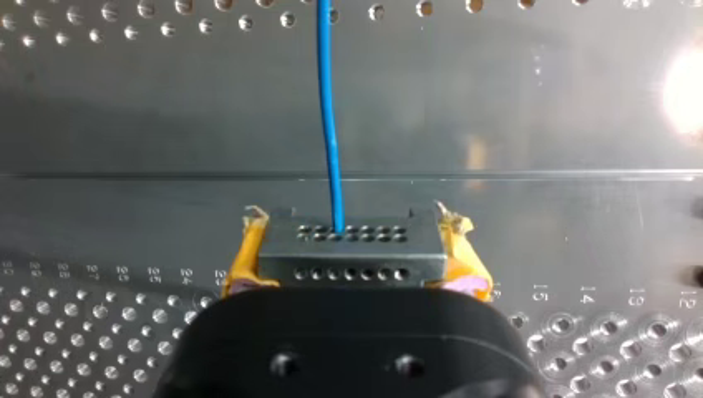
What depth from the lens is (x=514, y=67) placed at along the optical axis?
0.222 m

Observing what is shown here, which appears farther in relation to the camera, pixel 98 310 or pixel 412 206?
pixel 98 310

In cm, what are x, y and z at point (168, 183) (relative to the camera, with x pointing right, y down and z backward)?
(-10.4, -1.7, -28.2)

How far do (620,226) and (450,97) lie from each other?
0.323ft

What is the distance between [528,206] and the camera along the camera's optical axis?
23.8 centimetres

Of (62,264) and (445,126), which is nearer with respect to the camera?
(445,126)

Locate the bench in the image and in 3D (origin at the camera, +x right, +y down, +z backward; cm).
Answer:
(538,100), at (8.2, -5.0, -22.4)

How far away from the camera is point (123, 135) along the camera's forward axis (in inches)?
11.00

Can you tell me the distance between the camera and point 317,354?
0.074 meters

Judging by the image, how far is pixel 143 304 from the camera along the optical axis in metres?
0.310

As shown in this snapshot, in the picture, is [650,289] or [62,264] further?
[62,264]

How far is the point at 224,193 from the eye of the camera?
0.275 metres

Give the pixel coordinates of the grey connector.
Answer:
(365,267)

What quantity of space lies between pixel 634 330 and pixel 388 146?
0.486 ft

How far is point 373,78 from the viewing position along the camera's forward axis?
9.41 inches

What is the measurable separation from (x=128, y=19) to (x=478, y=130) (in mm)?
188

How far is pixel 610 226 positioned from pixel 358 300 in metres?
0.188

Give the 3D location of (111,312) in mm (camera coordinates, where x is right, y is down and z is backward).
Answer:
(-153, 63, -318)

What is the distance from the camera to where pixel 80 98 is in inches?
11.01
